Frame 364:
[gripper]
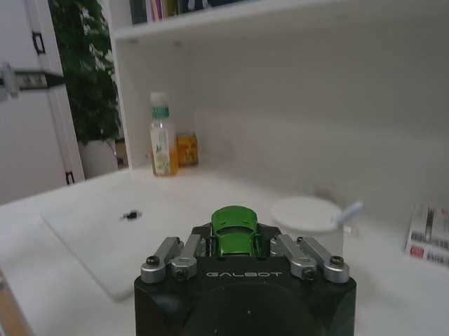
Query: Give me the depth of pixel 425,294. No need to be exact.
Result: About 32 centimeters.
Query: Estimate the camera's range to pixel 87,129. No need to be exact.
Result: About 233 centimeters.
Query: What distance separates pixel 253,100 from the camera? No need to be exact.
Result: About 71 centimeters.
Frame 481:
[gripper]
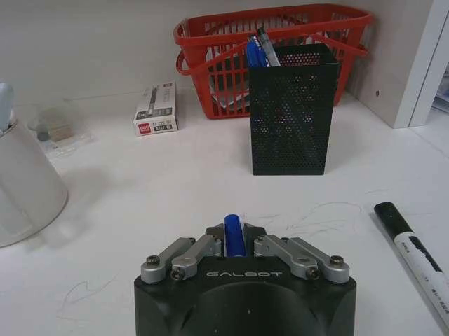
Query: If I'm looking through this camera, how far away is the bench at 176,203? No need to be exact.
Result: About 26 centimeters.
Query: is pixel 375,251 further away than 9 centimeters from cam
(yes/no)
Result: Yes.
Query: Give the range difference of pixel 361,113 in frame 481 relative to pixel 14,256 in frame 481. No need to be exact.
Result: About 14 centimeters.
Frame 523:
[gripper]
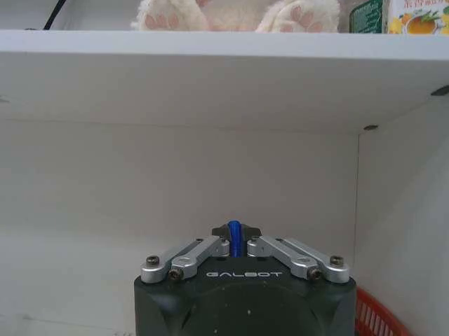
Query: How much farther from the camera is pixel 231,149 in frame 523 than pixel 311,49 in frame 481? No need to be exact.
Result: 12 centimeters.
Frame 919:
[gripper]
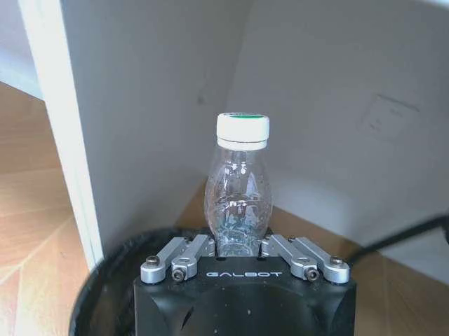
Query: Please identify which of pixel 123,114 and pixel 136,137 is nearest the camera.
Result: Pixel 123,114.
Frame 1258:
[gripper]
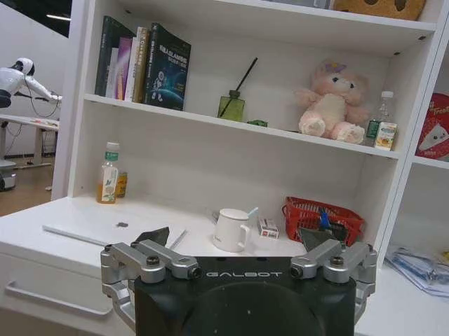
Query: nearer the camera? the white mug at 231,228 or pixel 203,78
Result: The white mug at 231,228.
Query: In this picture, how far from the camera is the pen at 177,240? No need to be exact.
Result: About 72 centimeters.
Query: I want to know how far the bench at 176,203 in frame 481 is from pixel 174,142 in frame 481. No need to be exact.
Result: About 12 centimeters.
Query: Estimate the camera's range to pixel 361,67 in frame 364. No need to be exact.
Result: About 52 centimeters.
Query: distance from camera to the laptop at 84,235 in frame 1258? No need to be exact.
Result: About 64 centimeters.
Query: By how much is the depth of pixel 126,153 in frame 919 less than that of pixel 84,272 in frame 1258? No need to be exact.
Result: 19 centimeters.
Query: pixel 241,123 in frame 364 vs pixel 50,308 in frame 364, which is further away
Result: Pixel 241,123 in frame 364.
